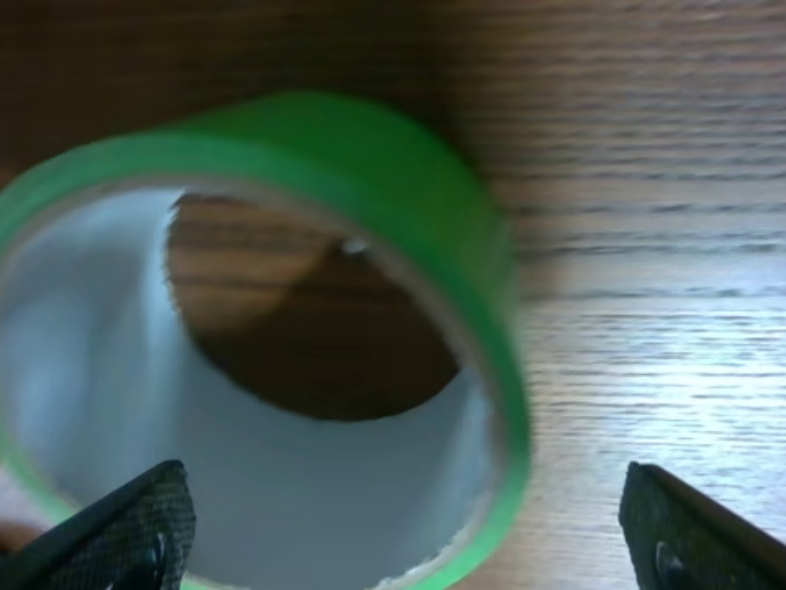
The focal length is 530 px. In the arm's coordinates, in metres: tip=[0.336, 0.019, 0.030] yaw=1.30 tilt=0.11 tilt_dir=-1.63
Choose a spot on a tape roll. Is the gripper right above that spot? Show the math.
Tape roll: at (344, 505)
Going straight down, the gripper lands at: (430, 361)
Error right in the image ~ -0.016 m
Error up in the image ~ -0.021 m
Image right, in the arm's axes = (cos(yaw), sin(yaw)) = (cos(1.30), sin(1.30)) = (0.267, 0.964)
Image up, in the arm's axes = (-sin(yaw), cos(yaw)) = (-0.964, 0.267)
Move = error right * image right + error up * image up = -0.016 * (0.267, 0.964) + (-0.021) * (-0.964, 0.267) = (0.016, -0.021) m
New position = tip + move = (0.336, 0.019) + (0.016, -0.021) = (0.352, -0.002) m
Distance to move = sqrt(0.016**2 + (-0.021)**2) = 0.026 m
Lined up (within 0.02 m)? 0.026 >= 0.02, so no
